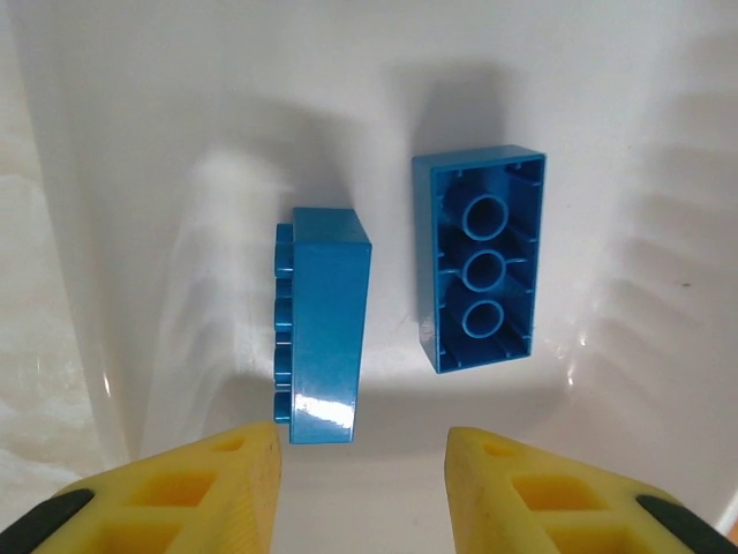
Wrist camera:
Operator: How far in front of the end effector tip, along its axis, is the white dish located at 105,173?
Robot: roughly 5.6 cm
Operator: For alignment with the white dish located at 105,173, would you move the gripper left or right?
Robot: left
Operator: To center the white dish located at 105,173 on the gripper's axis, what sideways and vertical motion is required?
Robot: left 7.2 cm / up 4.4 cm
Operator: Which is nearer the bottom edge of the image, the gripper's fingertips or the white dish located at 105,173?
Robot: the gripper's fingertips
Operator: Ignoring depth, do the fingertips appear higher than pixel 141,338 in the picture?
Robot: no
